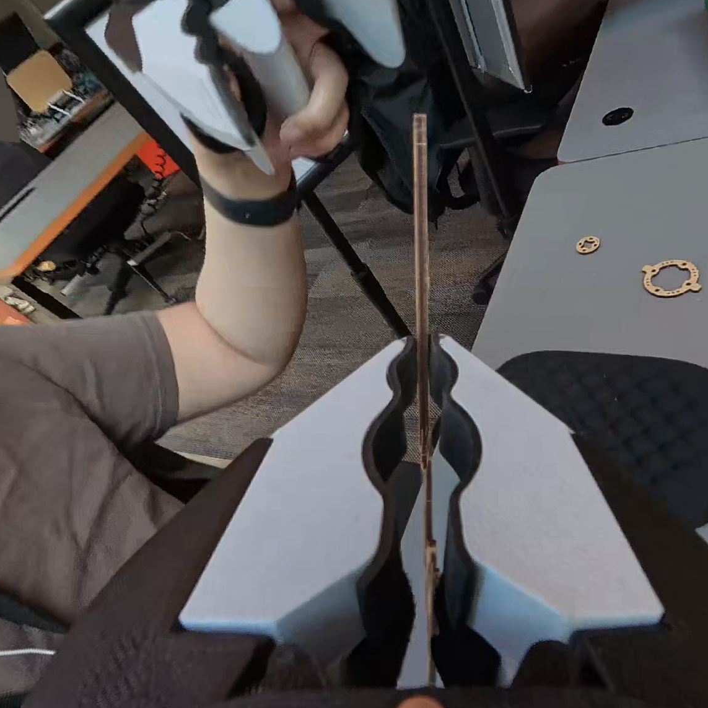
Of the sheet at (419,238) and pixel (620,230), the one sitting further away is pixel (620,230).
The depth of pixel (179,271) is 290 cm.
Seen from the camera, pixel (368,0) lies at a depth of 21 cm.
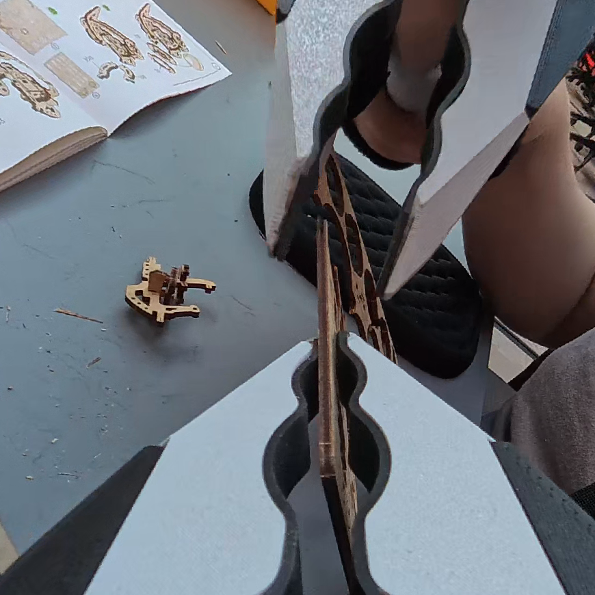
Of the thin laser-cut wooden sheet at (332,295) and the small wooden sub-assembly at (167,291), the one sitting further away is the small wooden sub-assembly.
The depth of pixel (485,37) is 17 cm.
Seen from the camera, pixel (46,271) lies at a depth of 24 cm.
